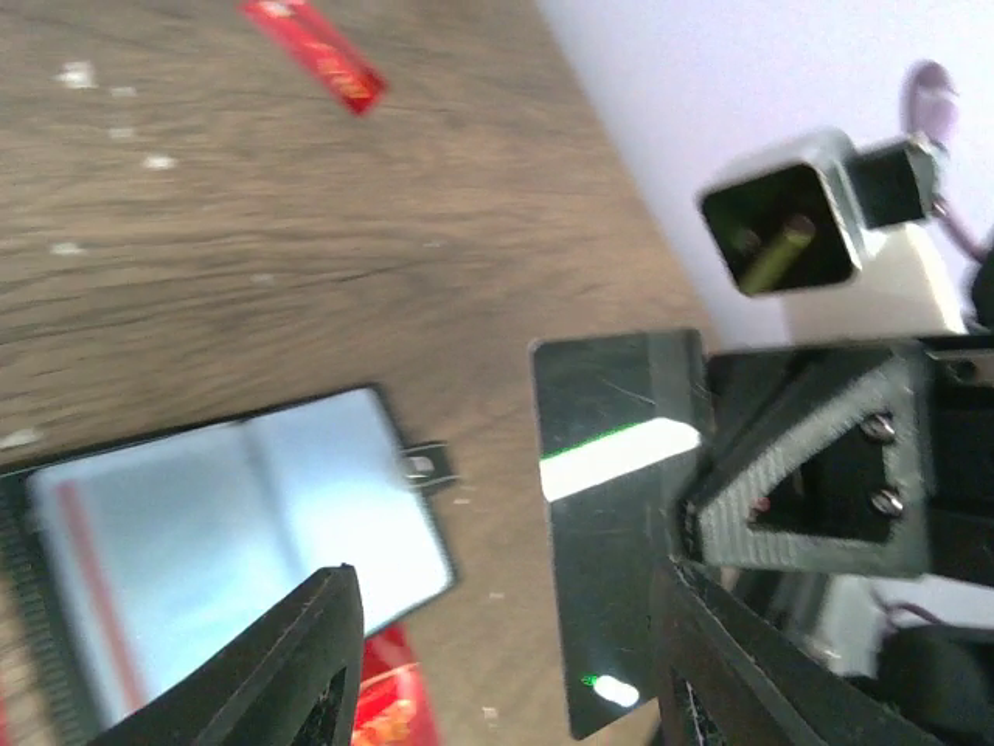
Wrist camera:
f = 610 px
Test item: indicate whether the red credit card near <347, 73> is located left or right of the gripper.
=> left
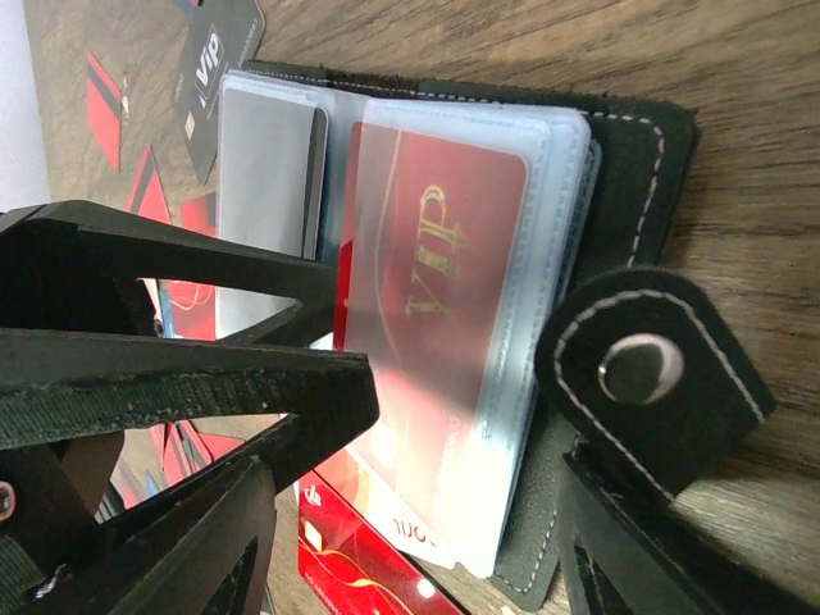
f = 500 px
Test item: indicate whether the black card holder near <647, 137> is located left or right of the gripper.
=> right
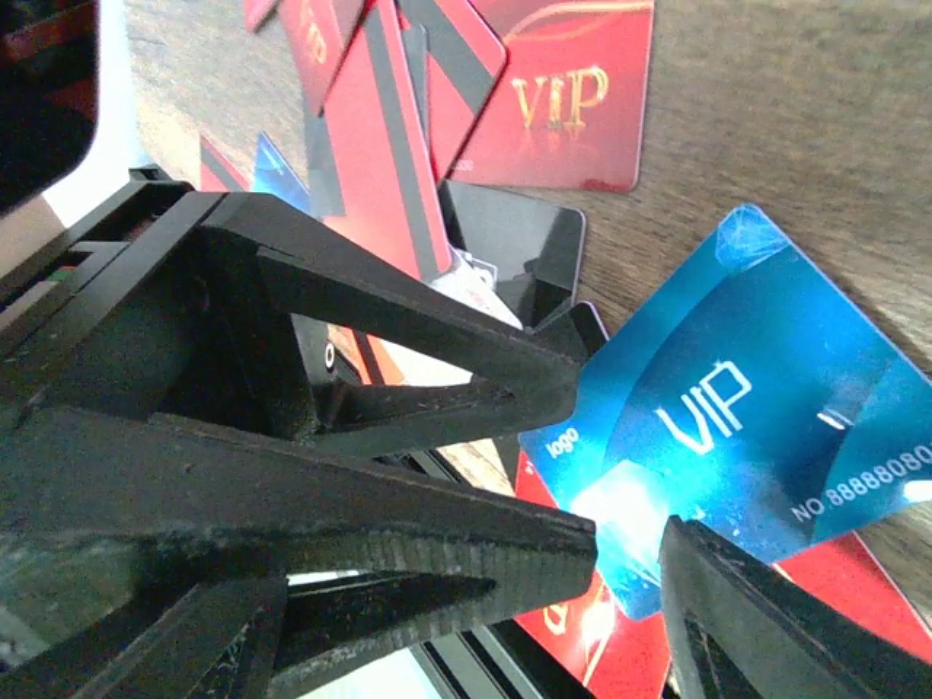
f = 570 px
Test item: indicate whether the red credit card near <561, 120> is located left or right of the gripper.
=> right
